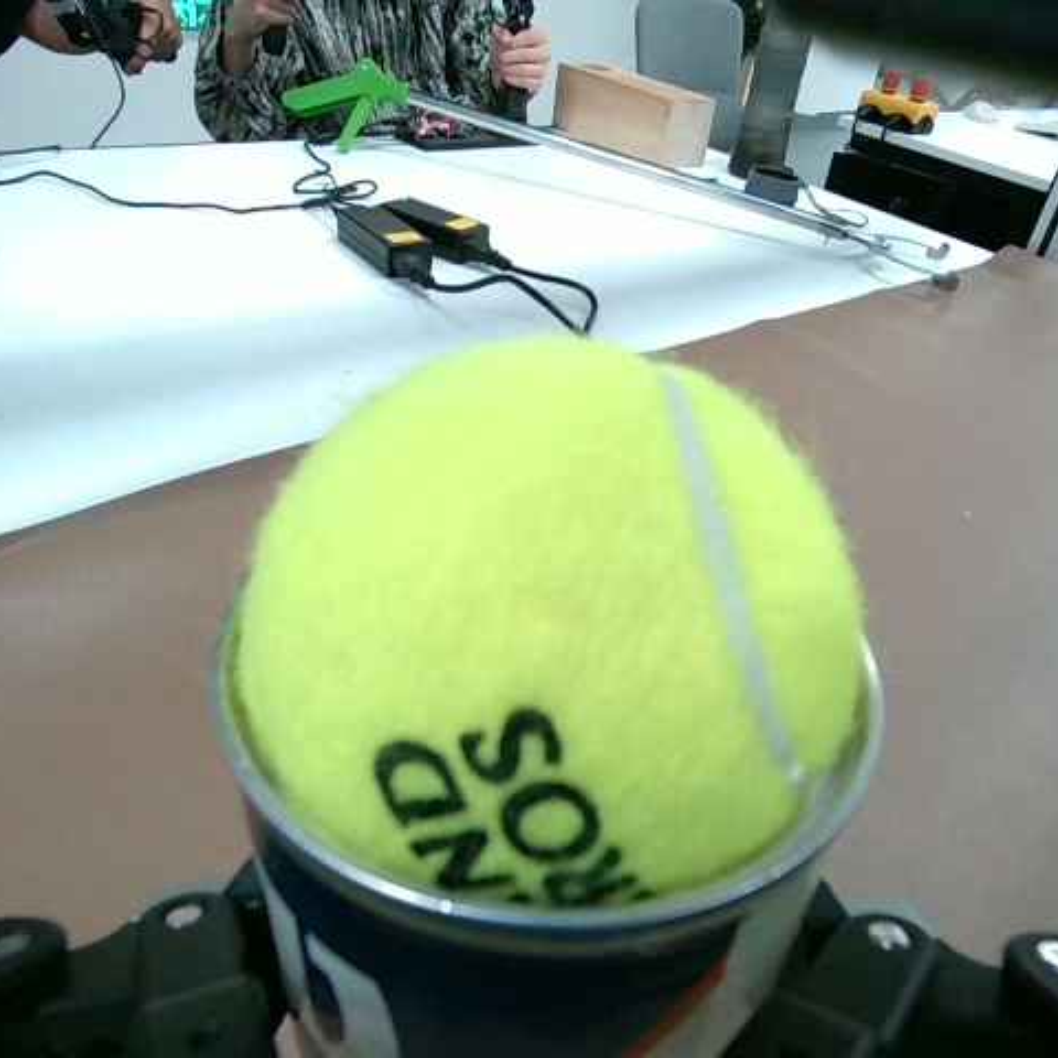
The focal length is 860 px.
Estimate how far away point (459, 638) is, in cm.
7.5
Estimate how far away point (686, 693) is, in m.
0.077
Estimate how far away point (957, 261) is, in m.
0.963
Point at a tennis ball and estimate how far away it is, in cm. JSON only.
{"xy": [545, 655], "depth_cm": 7.5}
